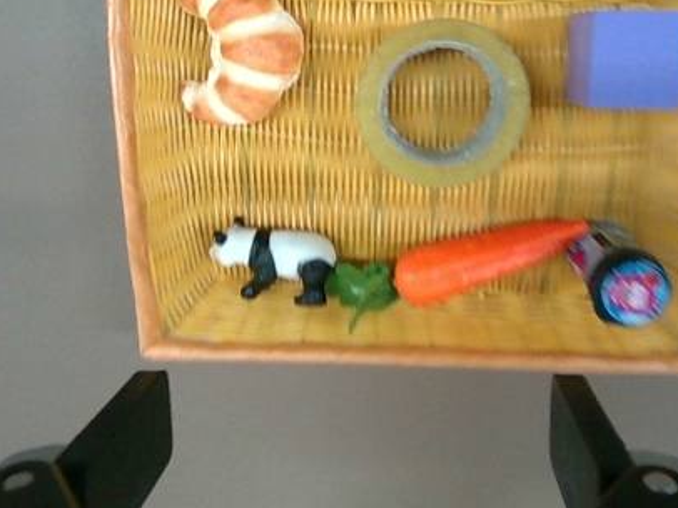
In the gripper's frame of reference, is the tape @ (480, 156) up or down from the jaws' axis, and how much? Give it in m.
0.046 up
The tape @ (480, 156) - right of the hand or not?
yes
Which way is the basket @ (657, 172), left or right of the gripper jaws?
right
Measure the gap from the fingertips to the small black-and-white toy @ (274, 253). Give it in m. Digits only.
0.306
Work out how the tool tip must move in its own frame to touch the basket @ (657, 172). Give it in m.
0.196 right, 0.031 up and 0.310 forward
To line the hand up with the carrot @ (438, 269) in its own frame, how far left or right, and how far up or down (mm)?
36 right and 36 down
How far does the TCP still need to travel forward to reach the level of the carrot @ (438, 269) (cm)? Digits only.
29.4
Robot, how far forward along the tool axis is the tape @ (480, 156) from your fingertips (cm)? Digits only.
27.3
